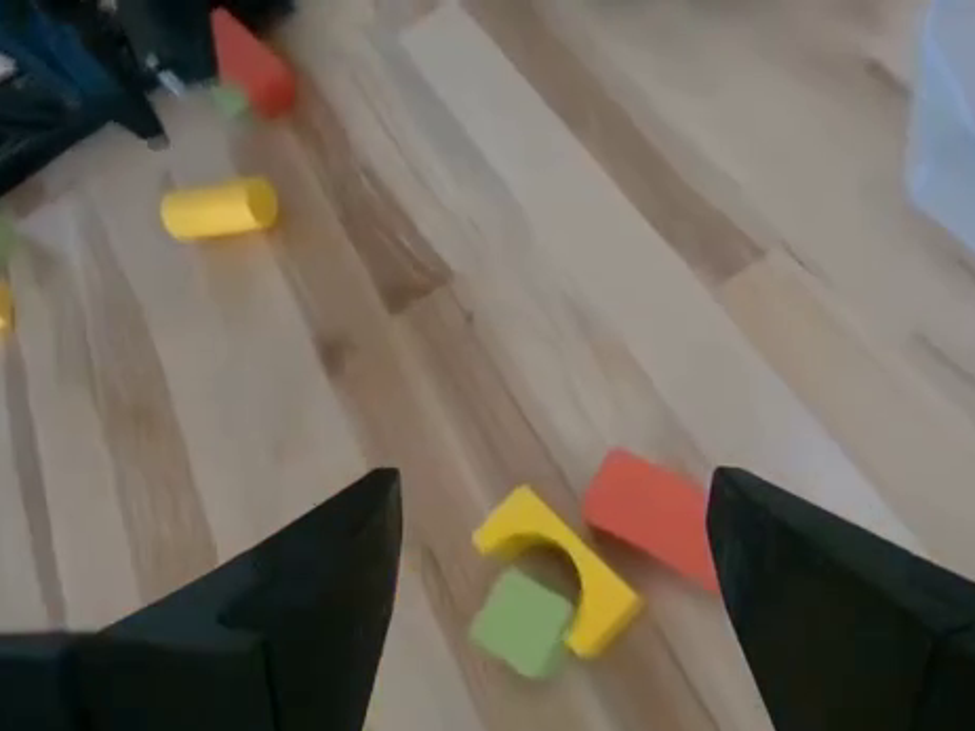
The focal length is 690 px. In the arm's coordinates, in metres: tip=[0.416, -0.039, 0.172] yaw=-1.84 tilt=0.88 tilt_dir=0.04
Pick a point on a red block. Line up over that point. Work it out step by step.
Red block: at (655, 512)
Where the gripper would land: (677, 631)
Gap right in the picture ≈ 0.000 m
Gap up in the picture ≈ 0.037 m
Picture right, in the arm's axes = (cos(yaw), sin(yaw)) = (cos(-1.84), sin(-1.84)) = (-0.266, -0.964)
Picture up, in the arm's axes = (-sin(yaw), cos(yaw)) = (0.964, -0.266)
Move = gap right * picture right + gap up * picture up = 0.000 * (-0.266, -0.964) + 0.037 * (0.964, -0.266) = (0.036, -0.010) m
Goal = tip + move = (0.416, -0.039) + (0.036, -0.010) = (0.452, -0.049) m
Length of the move = sqrt(0.036^2 + (-0.010)^2) = 0.037 m
Lined up to begin with (within 0.02 m)? 0.037 >= 0.02, so no
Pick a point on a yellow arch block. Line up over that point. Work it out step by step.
Yellow arch block: at (594, 588)
Where the gripper would land: (677, 631)
Gap right in the picture ≈ -0.025 m
Gap up in the picture ≈ 0.012 m
Picture right, in the arm's axes = (cos(yaw), sin(yaw)) = (cos(-1.84), sin(-1.84)) = (-0.266, -0.964)
Picture up, in the arm's axes = (-sin(yaw), cos(yaw)) = (0.964, -0.266)
Move = gap right * picture right + gap up * picture up = -0.025 * (-0.266, -0.964) + 0.012 * (0.964, -0.266) = (0.018, 0.021) m
Goal = tip + move = (0.416, -0.039) + (0.018, 0.021) = (0.434, -0.018) m
Length of the move = sqrt(0.018^2 + 0.021^2) = 0.028 m
Lined up to begin with (within 0.02 m)? 0.028 >= 0.02, so no
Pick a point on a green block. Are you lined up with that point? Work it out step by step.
Green block: at (519, 620)
Where the gripper would land: (677, 631)
Gap right in the picture ≈ -0.053 m
Gap up in the picture ≈ 0.002 m
Picture right, in the arm's axes = (cos(yaw), sin(yaw)) = (cos(-1.84), sin(-1.84)) = (-0.266, -0.964)
Picture up, in the arm's axes = (-sin(yaw), cos(yaw)) = (0.964, -0.266)
Move = gap right * picture right + gap up * picture up = -0.053 * (-0.266, -0.964) + 0.002 * (0.964, -0.266) = (0.016, 0.051) m
Goal = tip + move = (0.416, -0.039) + (0.016, 0.051) = (0.432, 0.012) m
Length of the move = sqrt(0.016^2 + 0.051^2) = 0.053 m
Lined up (within 0.02 m)? 0.053 >= 0.02, so no
